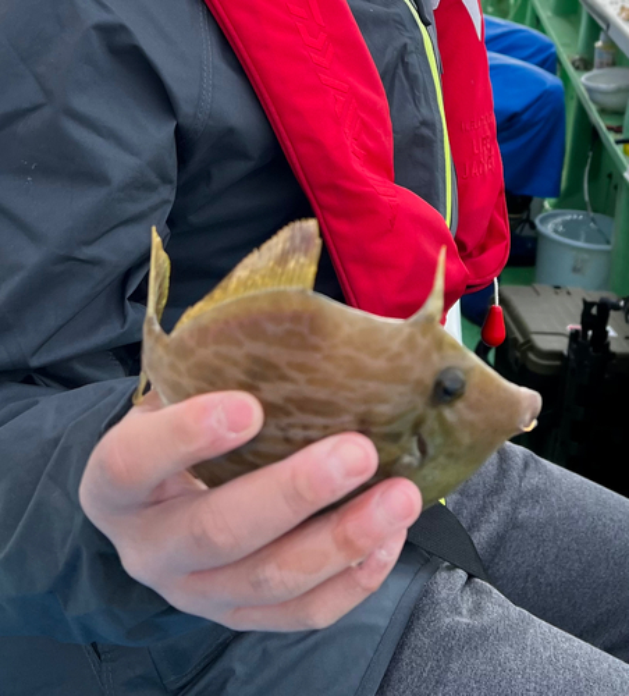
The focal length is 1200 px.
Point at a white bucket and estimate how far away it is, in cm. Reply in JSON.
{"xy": [574, 249], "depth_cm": 357.3}
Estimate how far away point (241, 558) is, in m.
1.047
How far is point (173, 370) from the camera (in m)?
1.025
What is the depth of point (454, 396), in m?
1.019
